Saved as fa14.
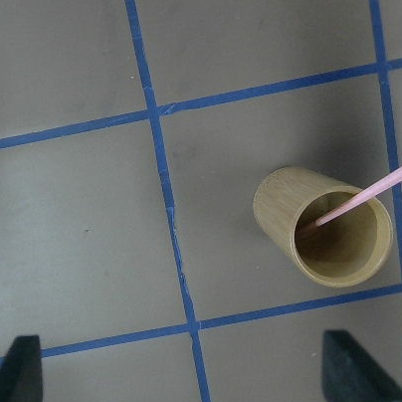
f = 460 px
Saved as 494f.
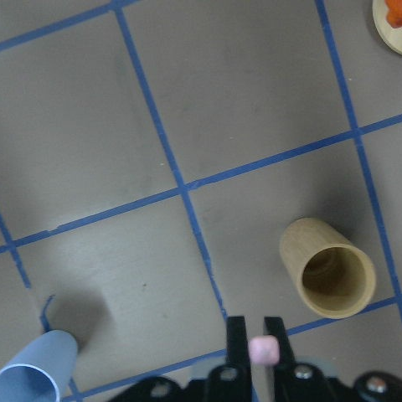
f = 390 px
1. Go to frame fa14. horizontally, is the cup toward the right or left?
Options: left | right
right
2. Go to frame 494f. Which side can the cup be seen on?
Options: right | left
right
